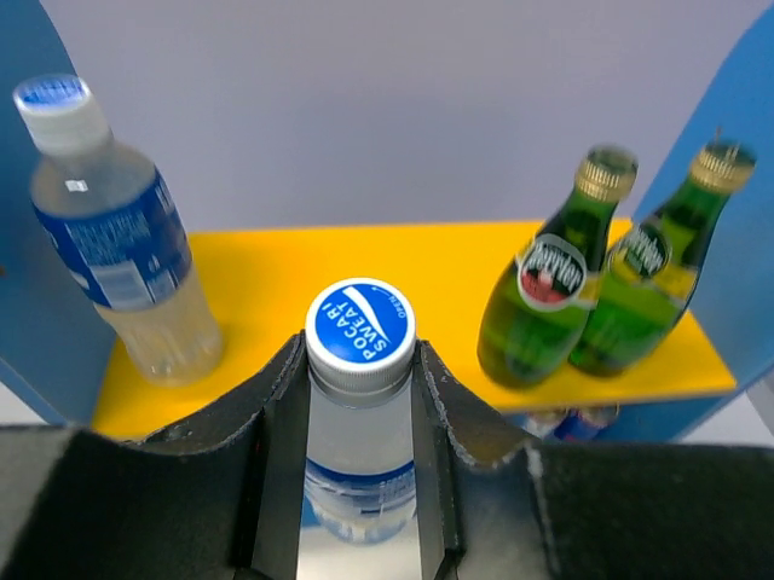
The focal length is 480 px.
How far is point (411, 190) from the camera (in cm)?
64.3
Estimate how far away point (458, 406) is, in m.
0.090
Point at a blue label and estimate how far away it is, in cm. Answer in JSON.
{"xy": [127, 254], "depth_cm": 23.7}
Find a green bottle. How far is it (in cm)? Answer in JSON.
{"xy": [654, 265], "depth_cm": 28.8}
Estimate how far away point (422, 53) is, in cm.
50.6
